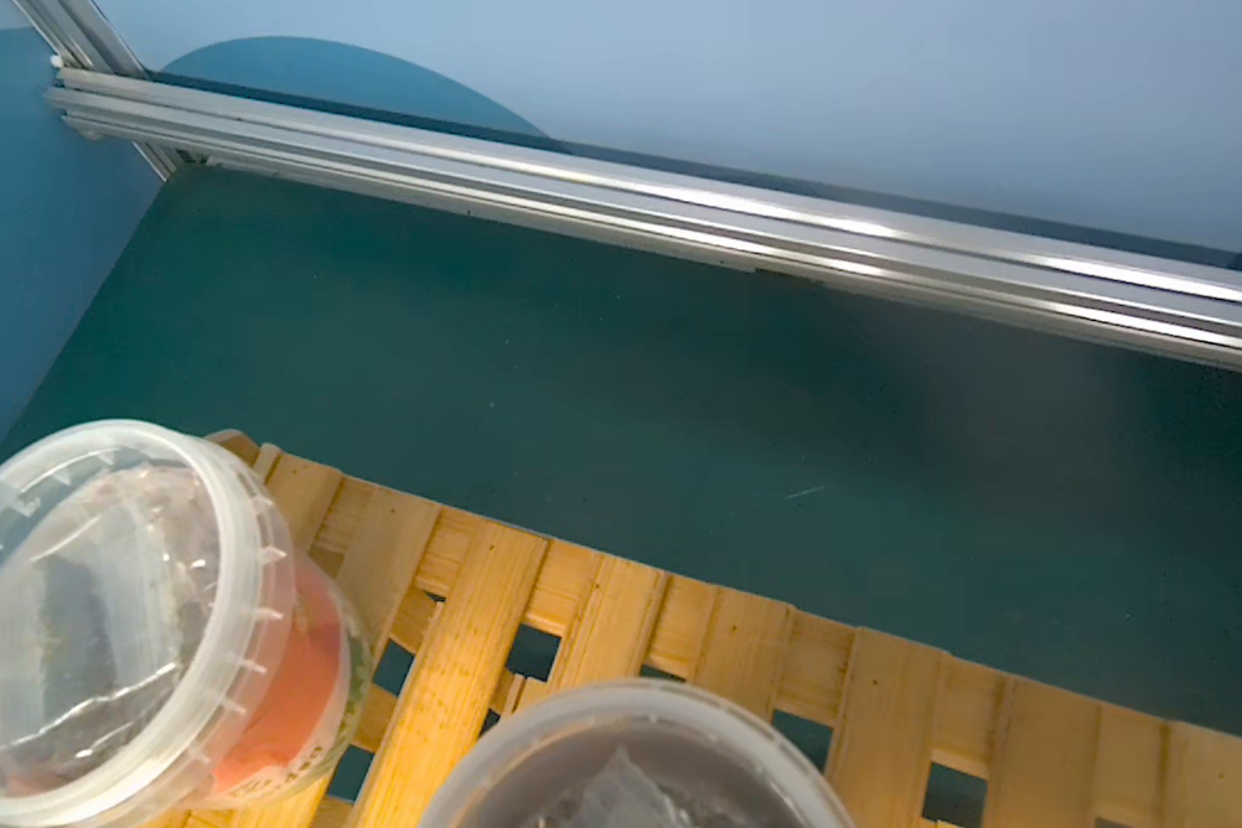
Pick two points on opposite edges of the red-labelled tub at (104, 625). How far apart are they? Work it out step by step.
Actual size ≈ 6.9 cm
Edge pixels: (61, 430), (158, 817)
Size in the image = √((158 - 61)² + (817 - 430)²) = 399 px
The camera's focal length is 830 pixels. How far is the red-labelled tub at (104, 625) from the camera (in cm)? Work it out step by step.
Depth = focal length × actual size / size in the image = 830 × 6.9 / 399 = 14.4 cm
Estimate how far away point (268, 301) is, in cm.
62.9
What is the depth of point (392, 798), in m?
0.19
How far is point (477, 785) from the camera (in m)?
0.12
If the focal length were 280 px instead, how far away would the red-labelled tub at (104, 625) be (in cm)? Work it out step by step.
Depth = focal length × actual size / size in the image = 280 × 6.9 / 399 = 4.8 cm
